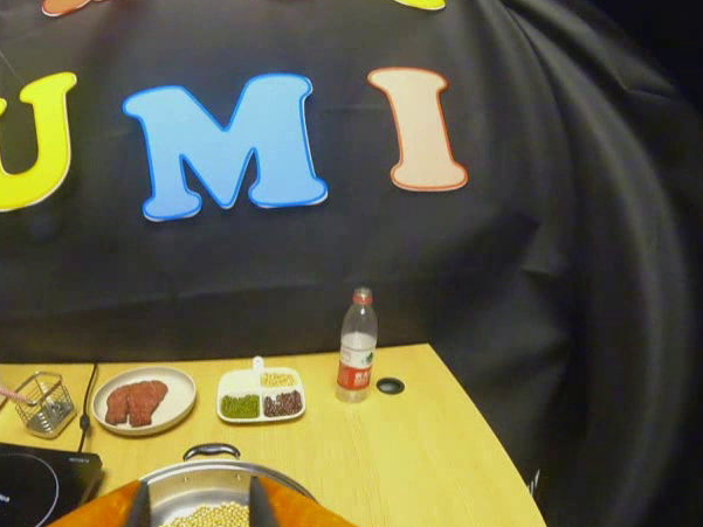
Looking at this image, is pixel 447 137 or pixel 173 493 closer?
pixel 173 493

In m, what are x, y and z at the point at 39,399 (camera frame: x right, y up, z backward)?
(-0.476, -0.236, -0.400)

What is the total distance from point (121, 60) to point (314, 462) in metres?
0.911

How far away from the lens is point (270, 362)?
764 millimetres

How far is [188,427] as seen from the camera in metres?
0.532

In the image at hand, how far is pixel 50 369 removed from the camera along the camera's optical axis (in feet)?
2.025

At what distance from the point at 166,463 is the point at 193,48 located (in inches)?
34.30

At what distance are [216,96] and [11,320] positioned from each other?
72.4 cm

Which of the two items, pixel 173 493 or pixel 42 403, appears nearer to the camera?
pixel 173 493

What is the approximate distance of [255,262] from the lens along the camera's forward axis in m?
0.726

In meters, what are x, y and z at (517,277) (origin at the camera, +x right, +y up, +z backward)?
(0.407, -0.016, -0.843)

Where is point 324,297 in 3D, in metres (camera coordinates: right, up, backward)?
(-0.056, -0.079, -0.779)

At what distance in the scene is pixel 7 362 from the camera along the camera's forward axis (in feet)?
1.909

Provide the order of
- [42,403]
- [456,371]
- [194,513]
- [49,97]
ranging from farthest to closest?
[456,371] → [49,97] → [42,403] → [194,513]

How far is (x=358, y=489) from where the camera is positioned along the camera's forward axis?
44.1cm

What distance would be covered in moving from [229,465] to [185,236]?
49.3 centimetres

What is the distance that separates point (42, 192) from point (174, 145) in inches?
11.50

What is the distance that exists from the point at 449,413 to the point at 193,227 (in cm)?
61.9

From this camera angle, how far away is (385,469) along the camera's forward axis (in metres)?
0.483

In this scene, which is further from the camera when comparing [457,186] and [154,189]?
[457,186]

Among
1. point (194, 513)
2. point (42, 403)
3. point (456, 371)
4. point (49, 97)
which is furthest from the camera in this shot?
point (456, 371)

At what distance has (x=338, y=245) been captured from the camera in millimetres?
759

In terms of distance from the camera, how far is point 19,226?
0.549m
